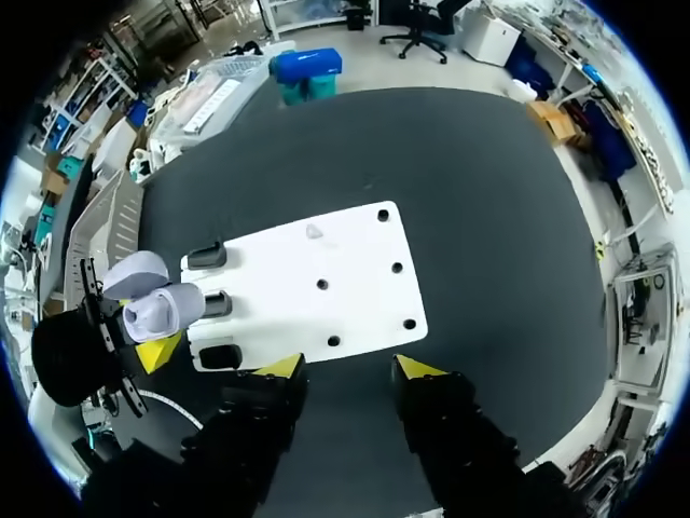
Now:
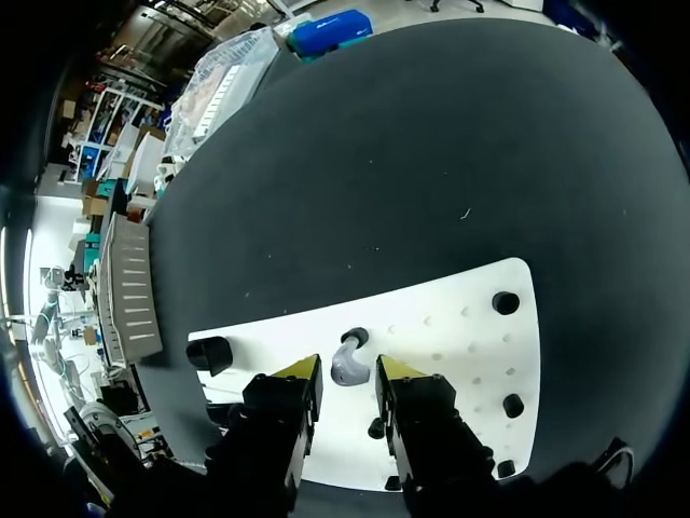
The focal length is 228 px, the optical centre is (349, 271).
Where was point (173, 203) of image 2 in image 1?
[178, 172]
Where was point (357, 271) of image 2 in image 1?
[312, 209]
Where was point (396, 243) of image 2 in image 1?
[332, 197]
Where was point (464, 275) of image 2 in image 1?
[362, 208]
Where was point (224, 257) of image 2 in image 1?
[228, 204]
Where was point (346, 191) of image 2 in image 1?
[311, 175]
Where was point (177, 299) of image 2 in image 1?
[170, 239]
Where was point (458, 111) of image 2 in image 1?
[372, 144]
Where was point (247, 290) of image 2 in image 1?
[243, 222]
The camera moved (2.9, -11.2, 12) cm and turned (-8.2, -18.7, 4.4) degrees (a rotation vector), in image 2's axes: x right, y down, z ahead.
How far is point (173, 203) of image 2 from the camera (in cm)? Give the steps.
In image 1: (178, 172)
Lens distortion: too large to triangulate
Estimated depth ≈ 23.7 cm
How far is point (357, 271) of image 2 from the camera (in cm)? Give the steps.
In image 1: (312, 209)
Lens distortion: small
With the camera's turn undone = (312, 209) rotated by (8.2, 18.7, -4.4) degrees = (381, 173)
Parallax in y = 173 - 271 = -98 px
Pixels from centre = 173 - 271 = -98 px
Depth = (focal length * move down - pixels from centre * move ahead) / parallax = (228 * (-11.2) - (-98) * 12) / (-98) = (-2553.6 - (-1176)) / (-98) = -1377.6 / (-98) = 14.1 cm
